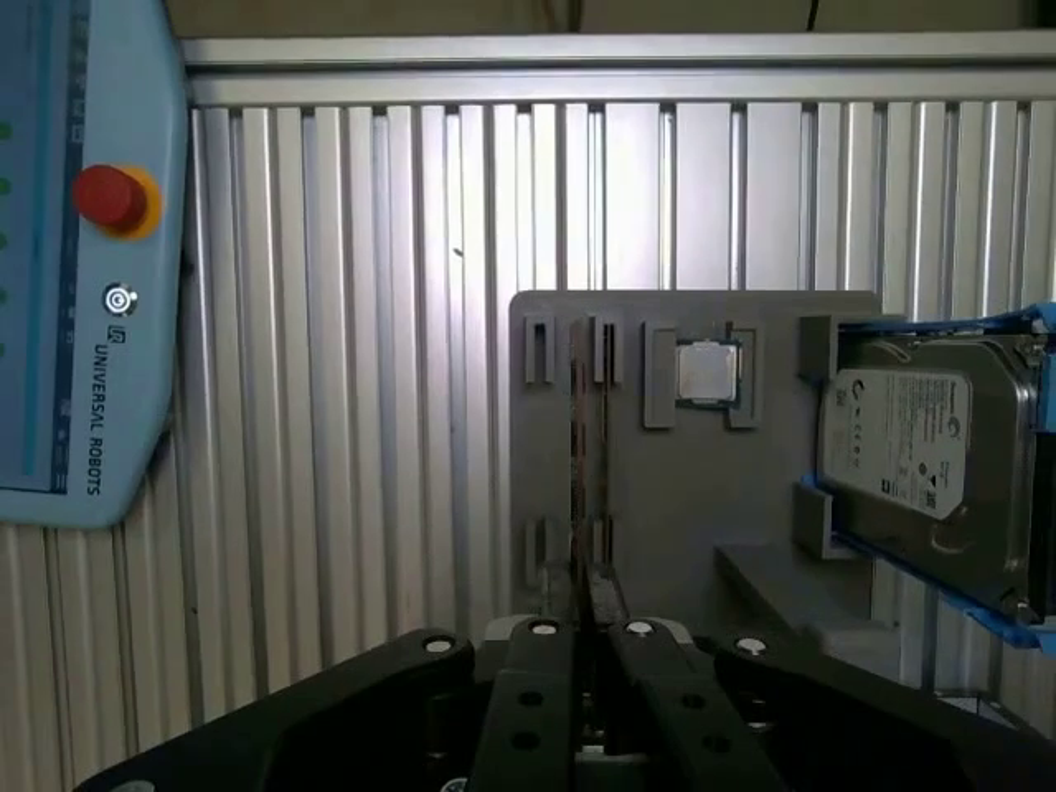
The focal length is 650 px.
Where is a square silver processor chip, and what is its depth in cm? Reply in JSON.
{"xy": [710, 370], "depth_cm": 35.1}
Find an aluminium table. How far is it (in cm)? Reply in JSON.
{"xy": [362, 332], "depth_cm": 36.6}
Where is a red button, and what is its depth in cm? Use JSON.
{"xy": [111, 198], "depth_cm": 30.9}
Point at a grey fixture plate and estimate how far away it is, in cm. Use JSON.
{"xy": [662, 528], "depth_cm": 36.7}
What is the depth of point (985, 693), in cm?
38.3
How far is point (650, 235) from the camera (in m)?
0.36
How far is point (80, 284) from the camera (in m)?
0.33
